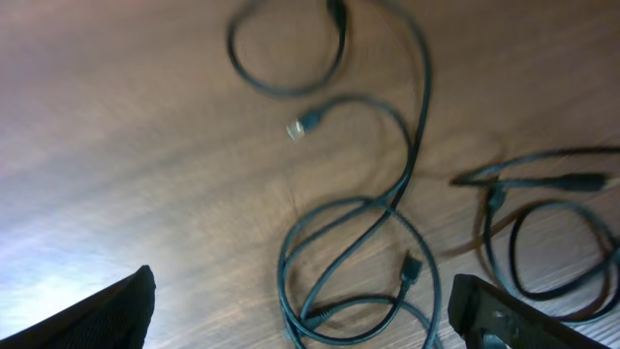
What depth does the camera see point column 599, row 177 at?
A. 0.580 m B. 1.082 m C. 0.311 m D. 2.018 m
C. 0.311 m
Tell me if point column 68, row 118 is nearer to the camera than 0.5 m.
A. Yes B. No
A. Yes
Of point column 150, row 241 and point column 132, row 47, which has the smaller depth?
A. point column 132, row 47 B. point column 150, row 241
B. point column 150, row 241
